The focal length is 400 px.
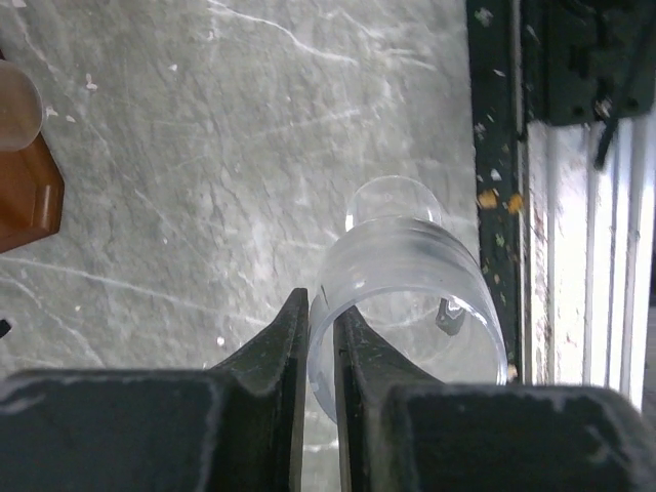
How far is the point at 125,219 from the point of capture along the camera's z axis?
32.9cm

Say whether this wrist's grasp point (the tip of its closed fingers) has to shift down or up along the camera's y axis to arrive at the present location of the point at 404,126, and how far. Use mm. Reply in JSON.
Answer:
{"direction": "up", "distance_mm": 109}

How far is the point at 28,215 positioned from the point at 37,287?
0.07 m

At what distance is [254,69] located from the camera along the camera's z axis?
0.958 ft

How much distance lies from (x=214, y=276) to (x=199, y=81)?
153mm

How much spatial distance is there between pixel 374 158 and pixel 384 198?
3.2 cm

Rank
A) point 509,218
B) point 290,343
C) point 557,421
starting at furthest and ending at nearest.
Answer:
point 509,218, point 290,343, point 557,421

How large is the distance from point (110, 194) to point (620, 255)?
1.332 feet

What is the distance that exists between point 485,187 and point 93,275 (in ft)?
1.10

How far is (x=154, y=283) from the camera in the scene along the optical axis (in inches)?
13.46

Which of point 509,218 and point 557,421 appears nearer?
point 557,421

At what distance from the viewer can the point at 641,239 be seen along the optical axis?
301 mm

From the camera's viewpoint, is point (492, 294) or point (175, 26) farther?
point (492, 294)

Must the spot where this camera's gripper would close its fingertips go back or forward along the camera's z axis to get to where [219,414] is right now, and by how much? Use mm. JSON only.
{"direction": "back", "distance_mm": 109}

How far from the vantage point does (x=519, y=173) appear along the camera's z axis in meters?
0.31

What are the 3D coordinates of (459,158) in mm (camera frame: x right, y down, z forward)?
(98, -67, 297)

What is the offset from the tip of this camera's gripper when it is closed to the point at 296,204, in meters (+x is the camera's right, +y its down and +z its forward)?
(-0.025, -0.053, 0.166)

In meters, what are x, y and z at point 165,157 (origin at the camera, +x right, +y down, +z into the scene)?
(-0.127, -0.072, 0.313)

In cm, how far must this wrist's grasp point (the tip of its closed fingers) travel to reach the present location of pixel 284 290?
19.0

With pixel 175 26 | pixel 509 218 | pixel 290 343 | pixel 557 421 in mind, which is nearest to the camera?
pixel 557 421

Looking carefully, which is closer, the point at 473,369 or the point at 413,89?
the point at 473,369

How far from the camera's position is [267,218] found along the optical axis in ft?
1.05

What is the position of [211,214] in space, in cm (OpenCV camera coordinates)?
(-9.3, -2.7, 32.3)

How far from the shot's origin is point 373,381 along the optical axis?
0.07 metres

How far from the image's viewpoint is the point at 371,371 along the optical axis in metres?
0.08

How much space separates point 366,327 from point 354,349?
16mm

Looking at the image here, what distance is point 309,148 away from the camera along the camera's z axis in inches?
11.96
